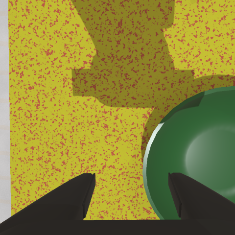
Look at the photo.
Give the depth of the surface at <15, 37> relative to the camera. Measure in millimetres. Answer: 209
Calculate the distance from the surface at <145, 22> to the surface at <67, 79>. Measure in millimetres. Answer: 88
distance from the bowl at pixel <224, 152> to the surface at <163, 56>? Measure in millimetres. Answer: 104
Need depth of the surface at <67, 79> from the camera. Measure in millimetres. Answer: 209
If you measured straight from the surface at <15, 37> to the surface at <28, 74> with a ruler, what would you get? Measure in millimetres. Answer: 35
